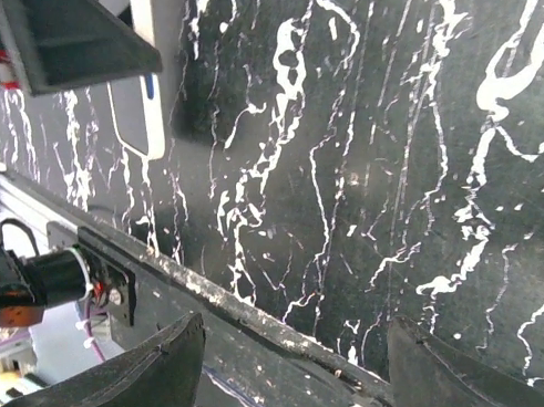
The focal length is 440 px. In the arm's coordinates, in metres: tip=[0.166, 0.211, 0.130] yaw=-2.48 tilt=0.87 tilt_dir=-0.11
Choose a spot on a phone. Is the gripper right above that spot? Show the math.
Phone: at (136, 106)
Going straight down, the gripper lands at: (437, 253)
Error right in the image ≈ -0.233 m
Error up in the image ≈ 0.082 m
Image right, in the arm's axes = (cos(yaw), sin(yaw)) = (cos(-2.48), sin(-2.48)) = (-0.789, -0.614)
Image up, in the arm's axes = (-sin(yaw), cos(yaw)) = (0.614, -0.789)
Move = error right * image right + error up * image up = -0.233 * (-0.789, -0.614) + 0.082 * (0.614, -0.789) = (0.234, 0.078) m
Goal = tip + move = (0.166, 0.211) + (0.234, 0.078) = (0.400, 0.289) m
Length of the move = sqrt(0.234^2 + 0.078^2) = 0.247 m
Lined up (within 0.02 m)? 0.247 >= 0.02, so no
